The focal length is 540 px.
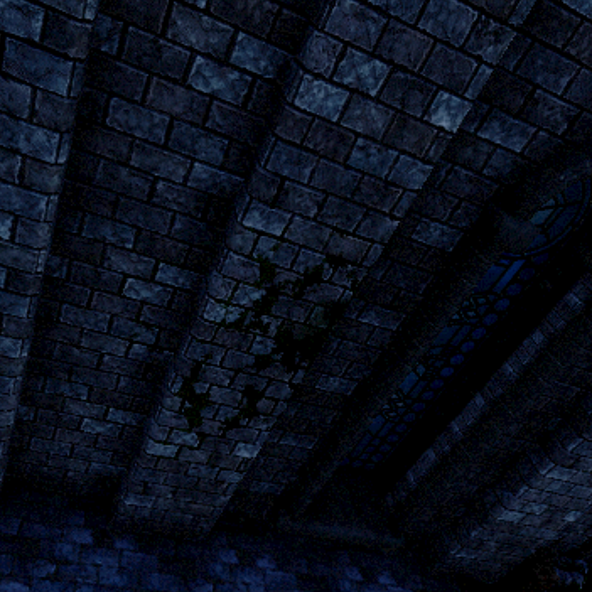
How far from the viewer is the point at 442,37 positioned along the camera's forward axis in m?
3.11

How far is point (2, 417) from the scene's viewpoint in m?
3.90

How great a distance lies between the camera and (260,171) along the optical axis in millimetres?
3314

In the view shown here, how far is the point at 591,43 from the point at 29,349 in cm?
417

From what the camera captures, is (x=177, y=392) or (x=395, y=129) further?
(x=177, y=392)

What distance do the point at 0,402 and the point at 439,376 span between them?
4039 millimetres

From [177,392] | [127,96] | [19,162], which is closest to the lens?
[19,162]

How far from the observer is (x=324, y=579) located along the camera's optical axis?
555 cm

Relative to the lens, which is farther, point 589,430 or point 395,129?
point 589,430

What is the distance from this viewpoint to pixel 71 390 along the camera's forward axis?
425 centimetres

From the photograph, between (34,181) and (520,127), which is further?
(520,127)

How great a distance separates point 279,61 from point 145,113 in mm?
822

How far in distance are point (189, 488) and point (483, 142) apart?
3.61 m

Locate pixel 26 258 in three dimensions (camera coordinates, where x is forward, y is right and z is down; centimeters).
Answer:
(327, -171, -23)

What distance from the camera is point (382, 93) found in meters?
3.19

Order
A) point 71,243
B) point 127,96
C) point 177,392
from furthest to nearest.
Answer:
point 177,392 → point 71,243 → point 127,96

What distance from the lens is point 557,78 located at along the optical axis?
365 centimetres

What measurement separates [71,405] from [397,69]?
11.3 ft

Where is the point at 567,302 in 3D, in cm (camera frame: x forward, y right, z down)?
(475, 218, 10)

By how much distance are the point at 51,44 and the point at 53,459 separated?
3.51m

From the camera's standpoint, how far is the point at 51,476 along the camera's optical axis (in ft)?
15.6

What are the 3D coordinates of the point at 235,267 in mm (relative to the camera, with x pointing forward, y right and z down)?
(3591, -424, -169)

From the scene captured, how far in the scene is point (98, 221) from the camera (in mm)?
3541
